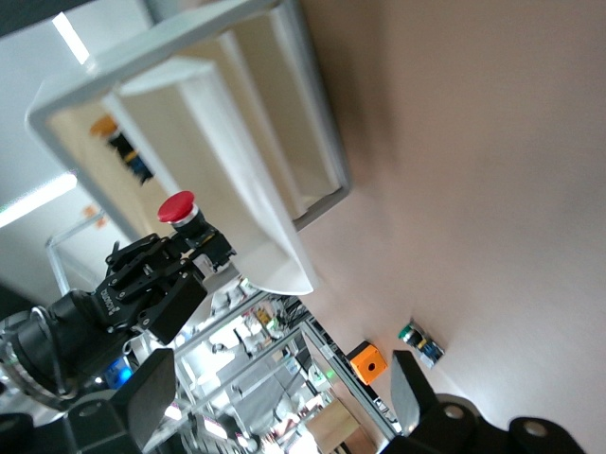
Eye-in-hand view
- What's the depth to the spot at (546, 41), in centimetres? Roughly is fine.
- Roughly 22 cm from the viewpoint.
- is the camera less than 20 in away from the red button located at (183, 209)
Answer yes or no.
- Yes
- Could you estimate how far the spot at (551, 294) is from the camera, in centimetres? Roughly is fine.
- 33 cm from the camera.
